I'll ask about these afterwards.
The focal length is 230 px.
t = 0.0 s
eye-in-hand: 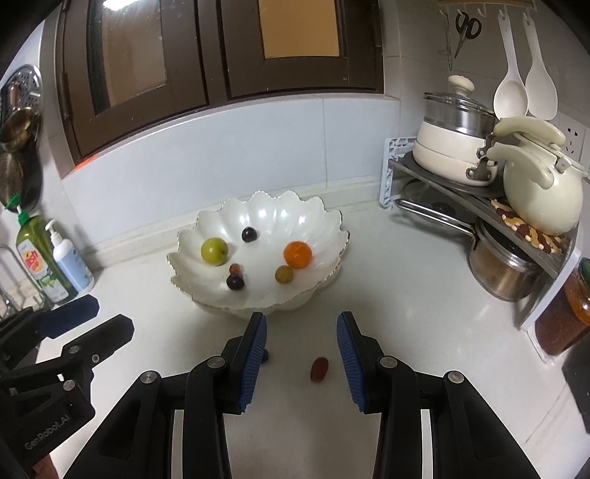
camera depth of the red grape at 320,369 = 23 centimetres.
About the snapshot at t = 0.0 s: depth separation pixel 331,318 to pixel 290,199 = 15 centimetres.
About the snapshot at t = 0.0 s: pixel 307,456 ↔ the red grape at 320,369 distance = 10 centimetres.
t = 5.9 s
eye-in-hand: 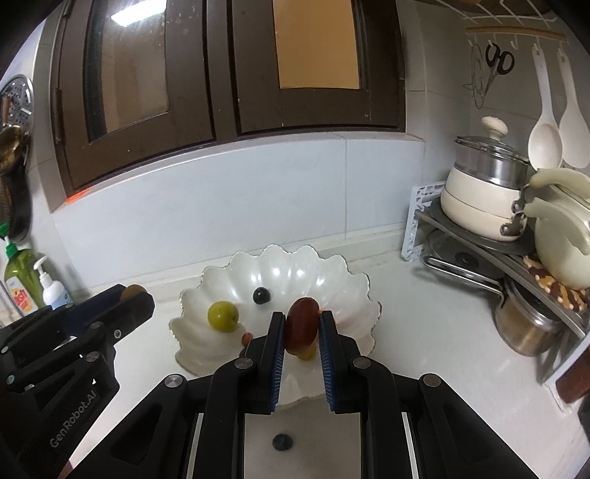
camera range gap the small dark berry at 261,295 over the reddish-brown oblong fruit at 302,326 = 26 centimetres.
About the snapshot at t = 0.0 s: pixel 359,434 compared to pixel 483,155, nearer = Pixel 359,434.
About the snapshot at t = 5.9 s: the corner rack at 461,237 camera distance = 29 centimetres.
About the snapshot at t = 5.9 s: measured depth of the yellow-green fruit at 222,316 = 31 centimetres.
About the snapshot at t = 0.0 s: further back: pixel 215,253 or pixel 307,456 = Pixel 215,253.
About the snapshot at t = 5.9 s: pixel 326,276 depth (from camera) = 38 centimetres.
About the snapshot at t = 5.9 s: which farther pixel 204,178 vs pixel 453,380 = Pixel 204,178.
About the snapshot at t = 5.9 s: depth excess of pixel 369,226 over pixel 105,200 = 17 centimetres.
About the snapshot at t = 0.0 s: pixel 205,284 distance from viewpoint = 35 centimetres.
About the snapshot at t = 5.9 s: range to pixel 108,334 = 8 centimetres.
